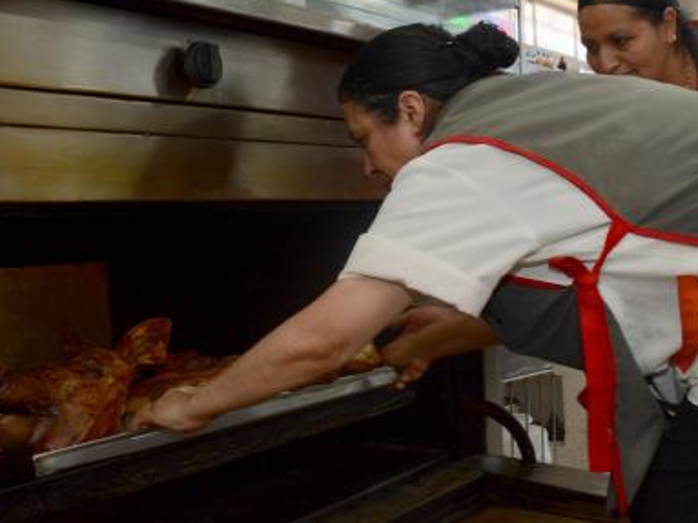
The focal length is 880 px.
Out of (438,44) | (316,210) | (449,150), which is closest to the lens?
(449,150)

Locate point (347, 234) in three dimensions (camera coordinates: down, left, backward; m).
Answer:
(-0.06, 0.00, -1.81)

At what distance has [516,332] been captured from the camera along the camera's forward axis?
3.68ft

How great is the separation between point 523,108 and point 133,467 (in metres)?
0.70

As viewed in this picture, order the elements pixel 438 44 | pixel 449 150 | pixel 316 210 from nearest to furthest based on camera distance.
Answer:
pixel 449 150 < pixel 438 44 < pixel 316 210

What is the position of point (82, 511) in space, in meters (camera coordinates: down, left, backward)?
(0.49, 0.52, -1.73)

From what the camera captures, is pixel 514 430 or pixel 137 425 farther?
pixel 514 430

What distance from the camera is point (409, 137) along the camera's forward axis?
1.21m

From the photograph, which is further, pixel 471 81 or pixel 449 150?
pixel 471 81

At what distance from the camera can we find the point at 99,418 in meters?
1.27

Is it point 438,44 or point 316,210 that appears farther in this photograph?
point 316,210

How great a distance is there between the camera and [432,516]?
5.51 feet

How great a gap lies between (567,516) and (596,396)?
74cm

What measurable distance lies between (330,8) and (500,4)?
2.83ft

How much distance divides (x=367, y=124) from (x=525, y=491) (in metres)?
0.90

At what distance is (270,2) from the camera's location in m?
1.18

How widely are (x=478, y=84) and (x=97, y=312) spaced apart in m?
1.07

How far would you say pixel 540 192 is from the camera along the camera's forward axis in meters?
1.00

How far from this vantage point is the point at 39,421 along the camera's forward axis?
1.24 metres

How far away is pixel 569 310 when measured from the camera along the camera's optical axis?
1.06 meters

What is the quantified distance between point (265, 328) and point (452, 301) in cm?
95

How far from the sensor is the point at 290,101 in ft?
4.13

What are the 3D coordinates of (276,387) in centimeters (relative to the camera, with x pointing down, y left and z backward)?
(14, 8, -99)
